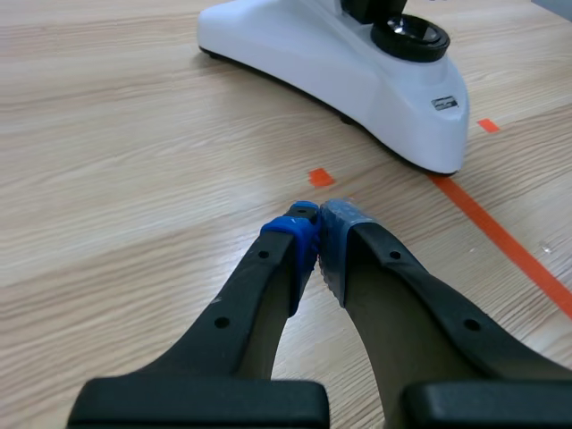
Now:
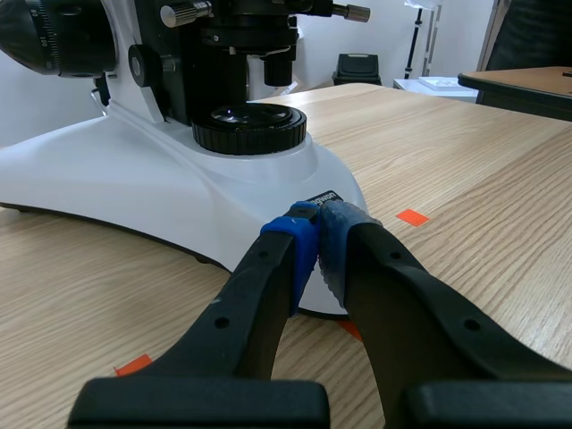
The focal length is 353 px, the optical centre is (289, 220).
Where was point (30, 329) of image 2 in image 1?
[253, 139]
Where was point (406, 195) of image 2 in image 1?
[487, 107]
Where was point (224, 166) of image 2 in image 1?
[392, 65]
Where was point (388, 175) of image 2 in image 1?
[477, 88]
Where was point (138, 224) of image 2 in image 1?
[309, 88]
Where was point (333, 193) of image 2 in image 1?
[452, 98]
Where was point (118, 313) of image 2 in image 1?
[300, 142]
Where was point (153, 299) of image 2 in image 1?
[318, 139]
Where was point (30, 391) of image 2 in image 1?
[267, 171]
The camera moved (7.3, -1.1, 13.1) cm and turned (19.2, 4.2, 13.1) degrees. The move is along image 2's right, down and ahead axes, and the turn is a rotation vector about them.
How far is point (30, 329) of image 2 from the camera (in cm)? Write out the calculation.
In image 1: (253, 139)
Lens distortion: small
Without the rotation = (253, 139) rotated by (-19.2, -4.2, -13.1) degrees = (223, 271)
Parallax in x = 223 - 30 = 193 px
Pixels from centre = 223 - 289 = -66 px
Depth = (focal length * move right - pixels from centre * move ahead) / parallax = (353 * 7.3 - (-66) * 13.1) / 193 = (2576.9 - (-864.6)) / 193 = 3441.5 / 193 = 17.8 cm
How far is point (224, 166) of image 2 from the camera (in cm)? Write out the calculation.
In image 1: (392, 65)
Lens distortion: small
Without the rotation = (392, 65) rotated by (-19.2, -4.2, -13.1) degrees = (336, 179)
Parallax in x = 336 - 224 = 112 px
Pixels from centre = 336 - 289 = 47 px
Depth = (focal length * move right - pixels from centre * move ahead) / parallax = (353 * 7.3 - 47 * 13.1) / 112 = (2576.9 - 615.7) / 112 = 1961.2 / 112 = 17.5 cm
